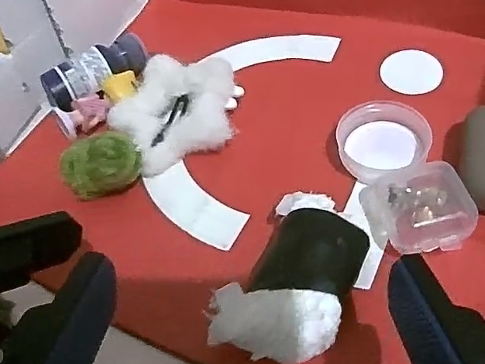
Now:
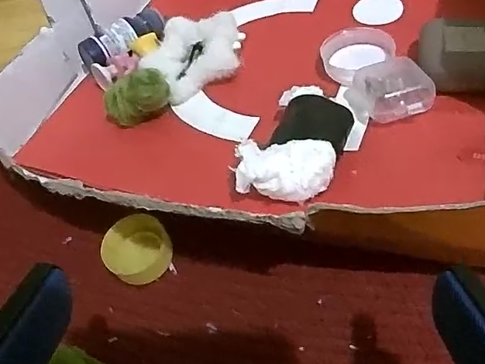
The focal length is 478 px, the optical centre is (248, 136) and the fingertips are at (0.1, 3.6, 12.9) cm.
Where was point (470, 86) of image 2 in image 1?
out of view
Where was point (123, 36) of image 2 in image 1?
[94, 70]
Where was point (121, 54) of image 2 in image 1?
[89, 95]
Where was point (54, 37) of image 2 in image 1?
[12, 65]
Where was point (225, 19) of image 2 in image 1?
[219, 68]
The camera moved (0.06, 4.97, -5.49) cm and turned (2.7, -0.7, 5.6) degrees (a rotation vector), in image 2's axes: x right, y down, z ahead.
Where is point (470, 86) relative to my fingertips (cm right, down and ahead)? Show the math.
Same point in image 1: out of view, so can't triangulate
Depth ≈ 21.1 cm
Right of the camera ≈ 10.7 cm
Down from the camera ≈ -2.4 cm
From the fingertips = (right, down, depth) - fingertips = (10.7, -2.4, 21.1) - (0.1, 3.6, 12.9) = (10.6, -6.0, 8.2) cm
Between the fingers? no
